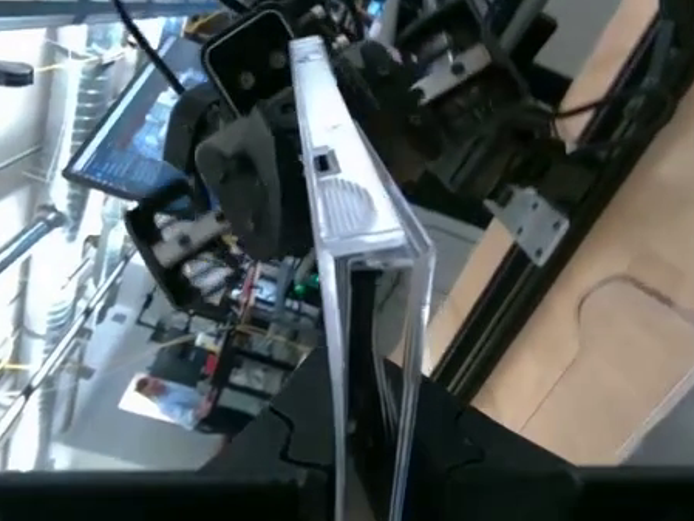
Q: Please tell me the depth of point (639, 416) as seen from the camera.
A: It's 36 cm away.
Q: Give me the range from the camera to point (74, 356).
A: Estimated at 449 cm.
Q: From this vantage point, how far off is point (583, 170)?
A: Roughly 45 cm.
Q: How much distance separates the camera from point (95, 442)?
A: About 424 cm from the camera.
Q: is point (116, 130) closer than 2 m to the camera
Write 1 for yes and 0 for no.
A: 1
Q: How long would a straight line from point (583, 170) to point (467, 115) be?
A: Close to 26 cm.
